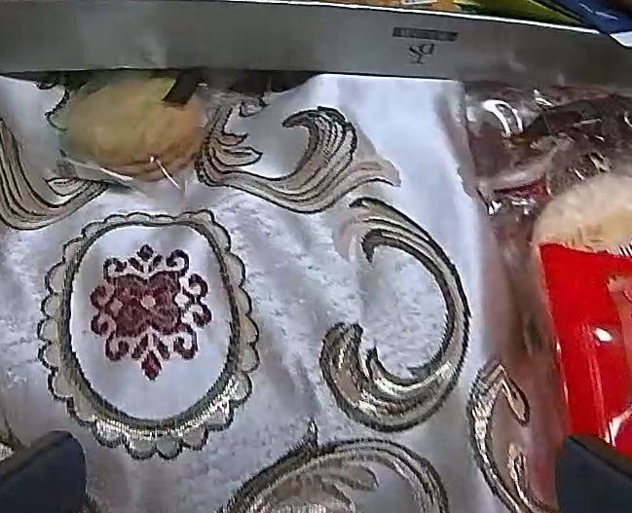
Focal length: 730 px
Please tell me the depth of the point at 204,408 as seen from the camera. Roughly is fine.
approximately 19 cm
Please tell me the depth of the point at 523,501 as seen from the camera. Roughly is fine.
approximately 20 cm
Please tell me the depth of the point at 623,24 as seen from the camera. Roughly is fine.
approximately 26 cm
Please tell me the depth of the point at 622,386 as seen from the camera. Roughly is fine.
approximately 19 cm
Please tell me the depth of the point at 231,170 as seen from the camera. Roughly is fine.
approximately 25 cm
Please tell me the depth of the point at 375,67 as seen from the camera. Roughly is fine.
approximately 27 cm
